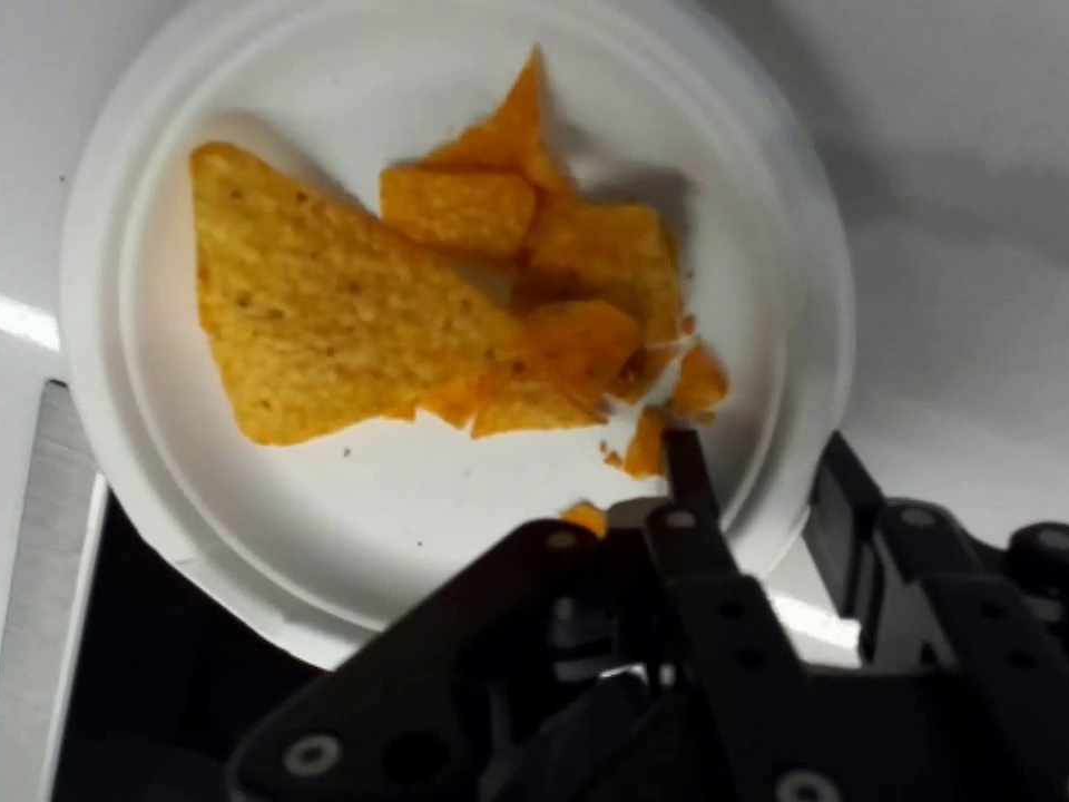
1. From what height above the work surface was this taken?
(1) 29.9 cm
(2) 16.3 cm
2
